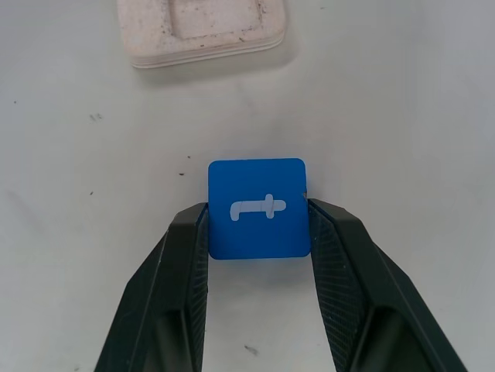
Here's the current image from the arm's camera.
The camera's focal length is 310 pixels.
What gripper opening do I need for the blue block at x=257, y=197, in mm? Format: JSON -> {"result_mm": 30}
